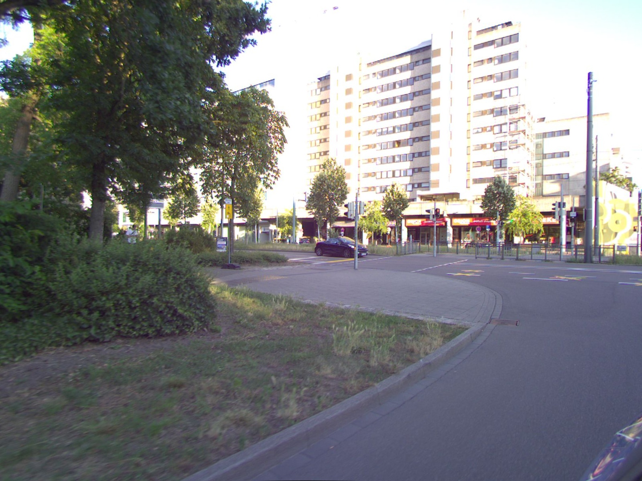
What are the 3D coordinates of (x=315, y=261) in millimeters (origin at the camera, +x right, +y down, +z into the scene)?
(-314, 1142, 22430)

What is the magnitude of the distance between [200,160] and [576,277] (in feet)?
54.4

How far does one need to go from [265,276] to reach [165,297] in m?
8.40

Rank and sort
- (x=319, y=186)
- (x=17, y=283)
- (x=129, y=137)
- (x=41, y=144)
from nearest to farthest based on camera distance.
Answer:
(x=41, y=144) → (x=17, y=283) → (x=129, y=137) → (x=319, y=186)

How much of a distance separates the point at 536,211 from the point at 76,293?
162ft

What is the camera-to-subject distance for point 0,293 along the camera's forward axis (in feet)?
16.8

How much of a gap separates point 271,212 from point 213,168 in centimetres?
5631

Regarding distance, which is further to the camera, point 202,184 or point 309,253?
point 309,253

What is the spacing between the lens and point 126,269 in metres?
5.32

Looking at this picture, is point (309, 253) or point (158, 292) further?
point (309, 253)

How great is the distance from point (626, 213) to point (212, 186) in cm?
4793

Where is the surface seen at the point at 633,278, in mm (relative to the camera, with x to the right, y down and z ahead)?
(10464, 1224, 13669)

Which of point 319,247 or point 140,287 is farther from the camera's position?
point 319,247

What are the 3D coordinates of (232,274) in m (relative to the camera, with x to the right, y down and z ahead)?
(-3.16, 1.16, 14.09)

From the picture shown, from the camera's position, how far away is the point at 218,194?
19368 millimetres

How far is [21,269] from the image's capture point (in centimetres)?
545

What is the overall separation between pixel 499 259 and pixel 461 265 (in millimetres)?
4741

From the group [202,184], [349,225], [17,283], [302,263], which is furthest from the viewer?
[349,225]

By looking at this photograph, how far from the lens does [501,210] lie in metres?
36.7

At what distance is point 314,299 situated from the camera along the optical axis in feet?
31.5

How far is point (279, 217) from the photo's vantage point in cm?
6750

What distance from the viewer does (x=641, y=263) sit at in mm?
19854

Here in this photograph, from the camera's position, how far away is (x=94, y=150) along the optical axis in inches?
329
